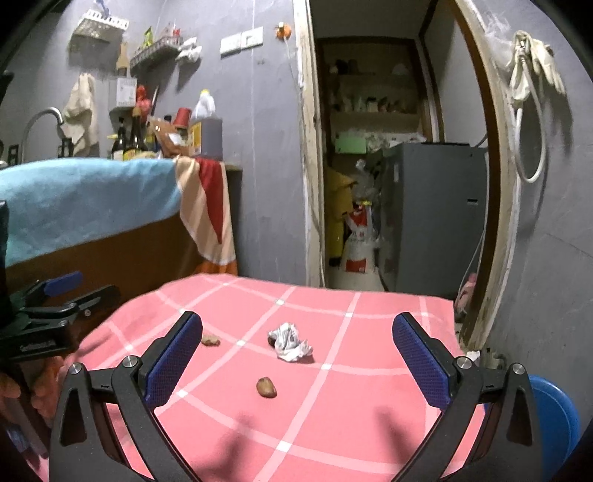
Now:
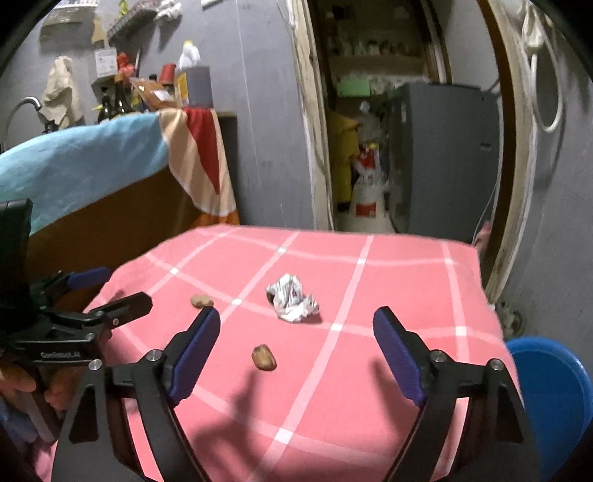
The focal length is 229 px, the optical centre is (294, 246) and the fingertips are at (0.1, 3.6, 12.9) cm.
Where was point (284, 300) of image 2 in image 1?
[283, 344]
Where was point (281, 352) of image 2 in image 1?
[281, 384]
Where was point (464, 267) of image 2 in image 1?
[439, 318]
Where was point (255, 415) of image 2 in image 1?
[259, 430]
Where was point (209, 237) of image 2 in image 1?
[215, 284]
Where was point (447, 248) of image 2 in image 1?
[425, 303]
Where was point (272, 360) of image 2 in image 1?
[273, 389]
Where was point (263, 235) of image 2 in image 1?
[263, 287]
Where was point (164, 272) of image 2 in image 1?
[173, 310]
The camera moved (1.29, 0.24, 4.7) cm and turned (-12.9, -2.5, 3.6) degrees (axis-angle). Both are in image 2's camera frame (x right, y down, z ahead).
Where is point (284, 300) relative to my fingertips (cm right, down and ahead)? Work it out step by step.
In image 1: (283, 344)
Lens distortion: small
Corrected for the turn = (283, 344) rotated by (12.9, 2.5, -3.6) degrees = (298, 288)
Disparity in x = 298 − 284 = 14 px
Pixels from centre = 298 − 294 = 4 px
Depth = (focal length × move right − pixels from centre × move ahead) ÷ disparity = (229 × 1.29 − 4 × 4.7) ÷ 14 = (295.41 − 18.8) ÷ 14 = 276.61 ÷ 14 = 19.8 cm
Right of the camera = (x − centre x) × depth ÷ focal length = (284 − 294) × 19.8 ÷ 229 = -0.9 cm
Down from the camera = (y − centre y) × depth ÷ focal length = (300 − 246) × 19.8 ÷ 229 = 4.7 cm
From the fingertips = (right, down, depth) − fingertips = (-0.9, 4.7, 19.8) − (0.1, 3.6, 12.9) = (-1.0, 1.1, 6.9) cm
Between the fingers? no
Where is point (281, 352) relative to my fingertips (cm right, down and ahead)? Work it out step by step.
In image 1: (281, 384)
Lens distortion: too large to triangulate
Estimated depth ≈ 16.7 cm
Right of the camera ≈ -1.0 cm
Down from the camera ≈ 8.4 cm
From the fingertips = (right, down, depth) − fingertips = (-1.0, 8.4, 16.7) − (0.1, 3.6, 12.9) = (-1.1, 4.8, 3.8) cm
Between the fingers? no
